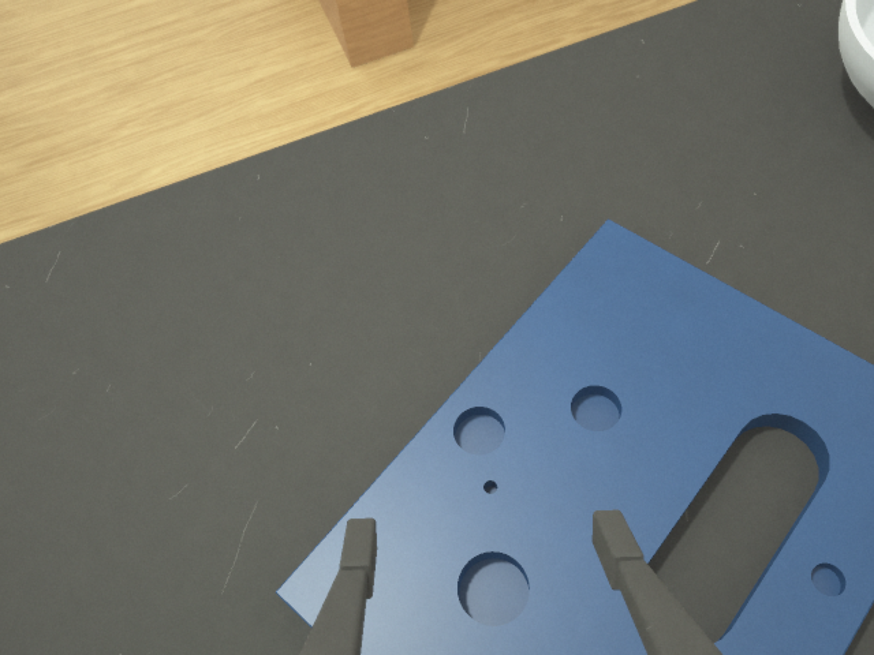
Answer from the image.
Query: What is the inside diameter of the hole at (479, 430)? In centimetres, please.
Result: 1.8
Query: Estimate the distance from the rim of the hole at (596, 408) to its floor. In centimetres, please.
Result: 0.7
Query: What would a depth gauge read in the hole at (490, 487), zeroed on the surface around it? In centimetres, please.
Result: 0.6
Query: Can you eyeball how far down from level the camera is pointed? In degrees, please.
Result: 59
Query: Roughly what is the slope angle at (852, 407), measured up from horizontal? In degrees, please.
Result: 0
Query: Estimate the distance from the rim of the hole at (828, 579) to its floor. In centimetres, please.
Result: 0.4
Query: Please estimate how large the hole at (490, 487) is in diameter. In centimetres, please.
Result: 0.5
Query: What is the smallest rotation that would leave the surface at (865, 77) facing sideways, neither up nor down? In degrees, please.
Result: 12
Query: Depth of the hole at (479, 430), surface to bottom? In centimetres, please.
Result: 0.7
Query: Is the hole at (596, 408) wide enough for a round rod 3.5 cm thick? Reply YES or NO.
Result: NO
